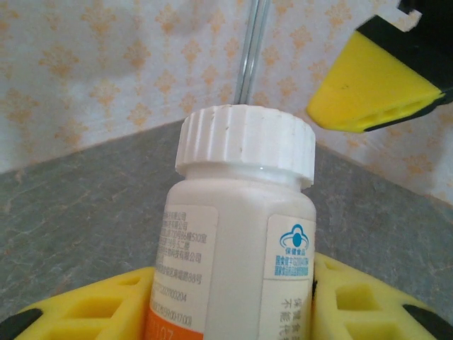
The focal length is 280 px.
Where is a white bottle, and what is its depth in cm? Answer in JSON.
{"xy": [233, 276], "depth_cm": 5.9}
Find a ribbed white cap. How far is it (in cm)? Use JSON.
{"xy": [233, 134], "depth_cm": 6.7}
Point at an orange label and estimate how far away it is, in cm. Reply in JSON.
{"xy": [159, 329], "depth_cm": 6.3}
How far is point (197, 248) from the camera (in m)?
0.062
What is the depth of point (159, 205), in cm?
43.1
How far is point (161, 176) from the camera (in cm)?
49.3
